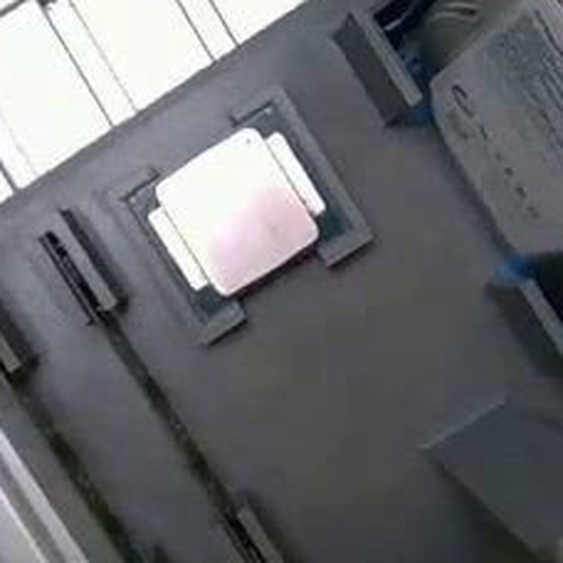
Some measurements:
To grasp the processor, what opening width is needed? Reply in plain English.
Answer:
Around 4.5 centimeters, I'd say.
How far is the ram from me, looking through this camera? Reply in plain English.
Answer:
The ram sits about 32.1 centimeters away.
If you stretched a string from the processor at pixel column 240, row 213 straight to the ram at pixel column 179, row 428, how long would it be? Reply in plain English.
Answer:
That's roughly 7.3 centimeters.
